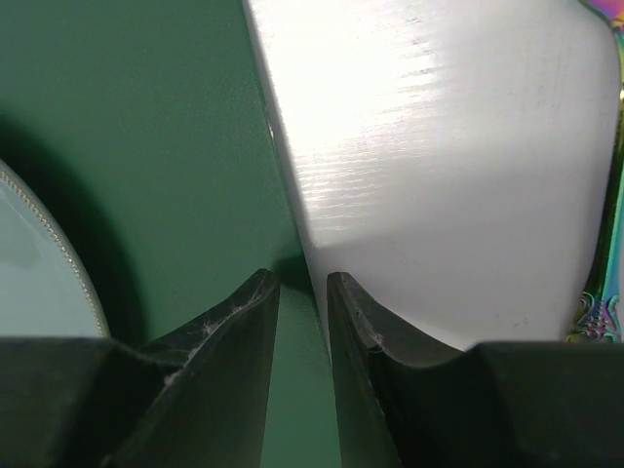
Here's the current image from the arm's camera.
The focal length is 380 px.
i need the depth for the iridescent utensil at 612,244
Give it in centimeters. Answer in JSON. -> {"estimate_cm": 11.2}
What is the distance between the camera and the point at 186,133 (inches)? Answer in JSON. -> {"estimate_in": 6.1}
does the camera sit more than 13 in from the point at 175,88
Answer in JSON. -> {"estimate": false}
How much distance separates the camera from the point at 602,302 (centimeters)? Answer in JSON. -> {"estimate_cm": 11.9}
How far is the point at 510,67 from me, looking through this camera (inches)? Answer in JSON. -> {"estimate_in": 4.3}
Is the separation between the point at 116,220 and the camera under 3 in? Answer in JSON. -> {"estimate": false}
